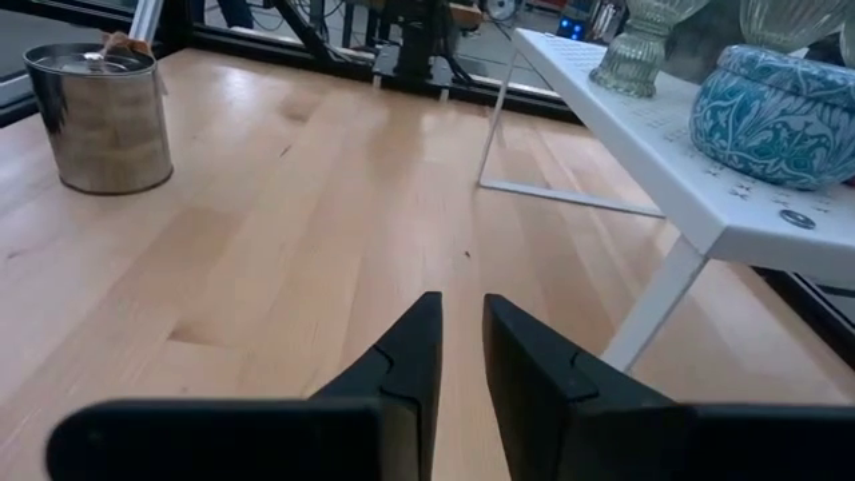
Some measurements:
**By how much, and which way, is the white perforated rack at (726, 207) off to the side of the gripper?**
right by 8.1 cm

